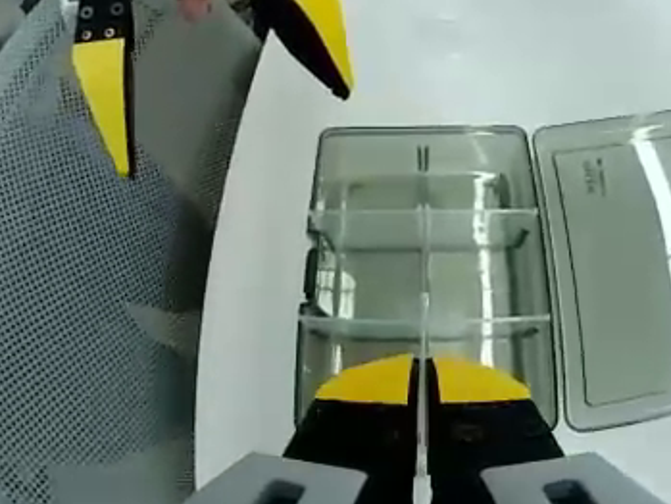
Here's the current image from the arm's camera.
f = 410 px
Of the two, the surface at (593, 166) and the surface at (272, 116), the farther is the surface at (272, 116).
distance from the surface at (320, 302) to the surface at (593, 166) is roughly one hundred sixty-four millimetres
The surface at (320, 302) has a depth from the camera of two hundred one millimetres.
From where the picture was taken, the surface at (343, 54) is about one hundred forty-seven millimetres away.
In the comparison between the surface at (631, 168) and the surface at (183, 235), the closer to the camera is the surface at (631, 168).
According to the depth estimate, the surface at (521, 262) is two hundred five millimetres from the camera.
